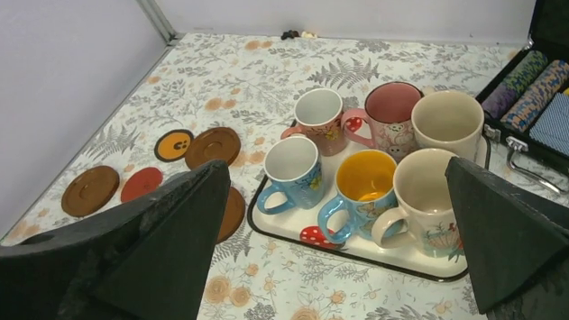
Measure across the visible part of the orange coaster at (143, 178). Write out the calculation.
True size ≈ 8.1 cm
Edges: (121, 193), (160, 173)
Size in pixels = √((160 − 121)² + (193 − 173)²) = 44 px
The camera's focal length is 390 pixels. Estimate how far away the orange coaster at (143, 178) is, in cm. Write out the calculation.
Distance = focal length × true size / size in pixels = 390 × 8.1 / 44 = 71.8 cm
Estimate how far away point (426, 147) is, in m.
0.52
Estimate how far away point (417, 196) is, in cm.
53.0
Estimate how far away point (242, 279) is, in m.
0.58
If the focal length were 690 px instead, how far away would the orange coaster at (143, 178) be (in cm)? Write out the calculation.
Distance = focal length × true size / size in pixels = 690 × 8.1 / 44 = 127.0 cm
